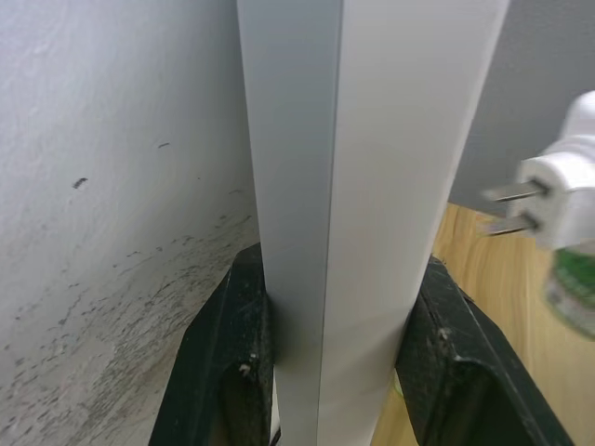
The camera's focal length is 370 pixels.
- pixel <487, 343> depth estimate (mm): 60
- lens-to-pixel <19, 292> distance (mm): 77
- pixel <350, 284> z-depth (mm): 61
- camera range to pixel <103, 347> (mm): 104
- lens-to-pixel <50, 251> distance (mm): 79
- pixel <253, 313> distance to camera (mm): 65
